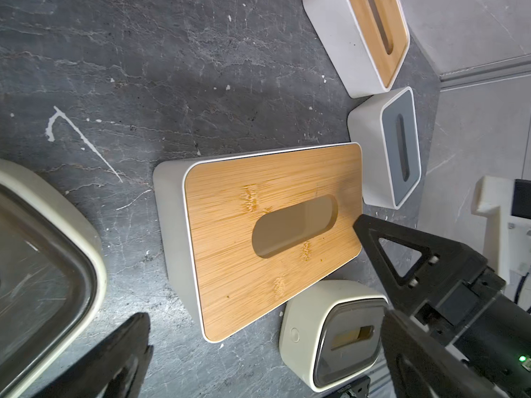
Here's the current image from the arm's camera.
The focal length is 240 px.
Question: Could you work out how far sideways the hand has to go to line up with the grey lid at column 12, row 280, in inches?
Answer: 5.4 in left

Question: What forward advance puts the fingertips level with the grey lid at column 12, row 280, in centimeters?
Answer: 3.4 cm

